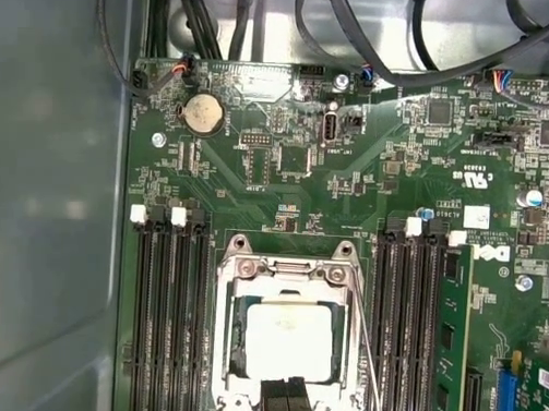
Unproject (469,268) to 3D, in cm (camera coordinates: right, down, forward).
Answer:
(8.7, 2.8, 19.4)

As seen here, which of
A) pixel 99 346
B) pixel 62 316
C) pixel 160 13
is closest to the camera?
pixel 62 316

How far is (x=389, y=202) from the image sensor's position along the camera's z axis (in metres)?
0.228

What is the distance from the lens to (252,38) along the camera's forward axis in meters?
0.247

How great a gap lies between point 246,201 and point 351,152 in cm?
6.1

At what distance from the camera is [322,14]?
0.807ft

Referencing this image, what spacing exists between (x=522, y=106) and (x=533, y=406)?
14.8cm

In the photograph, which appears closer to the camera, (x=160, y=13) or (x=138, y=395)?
(x=138, y=395)

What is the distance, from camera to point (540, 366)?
0.643 feet

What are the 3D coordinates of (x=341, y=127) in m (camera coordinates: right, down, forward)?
(0.034, -0.041, 0.228)

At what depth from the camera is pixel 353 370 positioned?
222 millimetres

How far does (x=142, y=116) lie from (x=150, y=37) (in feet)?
0.162

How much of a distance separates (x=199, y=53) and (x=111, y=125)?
6.6 cm

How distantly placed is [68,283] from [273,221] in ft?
0.337

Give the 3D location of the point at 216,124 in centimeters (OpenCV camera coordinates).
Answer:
(-3.0, -4.2, 22.5)

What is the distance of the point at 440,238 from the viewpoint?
218 millimetres

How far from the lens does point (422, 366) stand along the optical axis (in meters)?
0.220

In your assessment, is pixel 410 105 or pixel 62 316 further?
pixel 410 105

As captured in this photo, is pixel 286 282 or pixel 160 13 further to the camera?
pixel 160 13

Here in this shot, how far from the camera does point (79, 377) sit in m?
0.191

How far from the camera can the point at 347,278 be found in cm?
22.1

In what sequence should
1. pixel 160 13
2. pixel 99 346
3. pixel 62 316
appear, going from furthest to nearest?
pixel 160 13 > pixel 99 346 > pixel 62 316

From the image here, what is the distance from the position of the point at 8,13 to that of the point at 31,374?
4.77 inches
